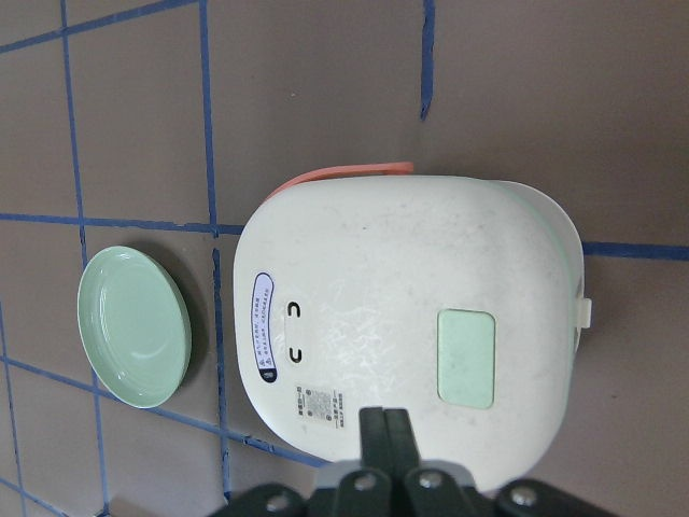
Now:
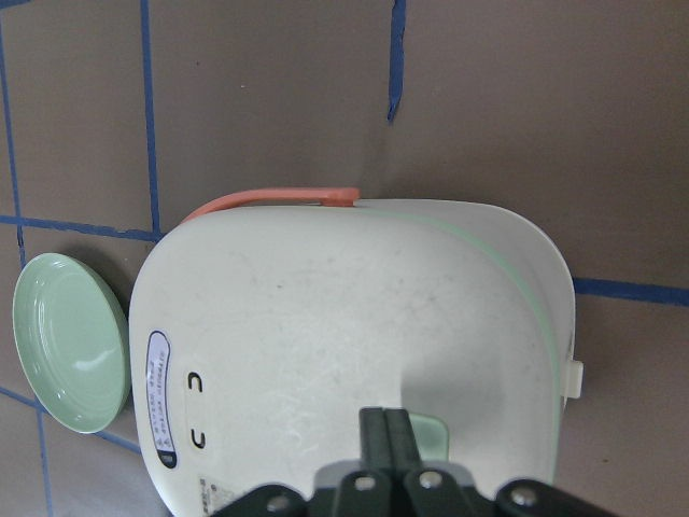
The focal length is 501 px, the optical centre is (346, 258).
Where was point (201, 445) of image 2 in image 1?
[298, 359]
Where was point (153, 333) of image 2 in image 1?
[259, 275]
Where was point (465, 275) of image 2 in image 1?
[503, 210]
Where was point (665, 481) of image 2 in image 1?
[665, 410]
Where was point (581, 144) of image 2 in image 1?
[585, 131]
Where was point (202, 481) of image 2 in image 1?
[298, 389]
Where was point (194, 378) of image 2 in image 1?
[293, 306]
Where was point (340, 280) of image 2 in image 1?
[412, 219]
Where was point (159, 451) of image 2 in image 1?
[261, 370]
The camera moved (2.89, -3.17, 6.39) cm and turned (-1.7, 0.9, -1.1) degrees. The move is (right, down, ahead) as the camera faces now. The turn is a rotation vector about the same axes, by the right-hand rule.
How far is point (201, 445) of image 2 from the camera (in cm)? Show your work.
Match in image 1: (298, 359)
Lens distortion: small
With the camera's turn undone = (298, 359) rotated by (1.7, -0.9, 1.1) degrees = (289, 343)
Parallax in y = 343 − 445 = -102 px
Pixels from centre = 343 − 258 = 85 px
Depth = (focal length × move down − pixels from centre × move ahead) ÷ parallax = (501 × (-3.17) − 85 × 6.39) ÷ (-102) = (-1588.17 − 543.15) ÷ (-102) = -2131.32 ÷ (-102) = 20.9 cm
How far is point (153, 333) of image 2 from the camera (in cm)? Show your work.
Match in image 1: (259, 275)
Lens distortion: small
With the camera's turn undone = (259, 275) rotated by (1.7, -0.9, 1.1) degrees = (251, 258)
Parallax in x = 251 − 153 = 98 px
Pixels from centre = 251 − 346 = -95 px
Depth = (focal length × move right − pixels from centre × move ahead) ÷ parallax = (501 × 2.89 − (-95) × 6.39) ÷ 98 = (1447.89 − (-607.05)) ÷ 98 = 2054.94 ÷ 98 = 21.0 cm
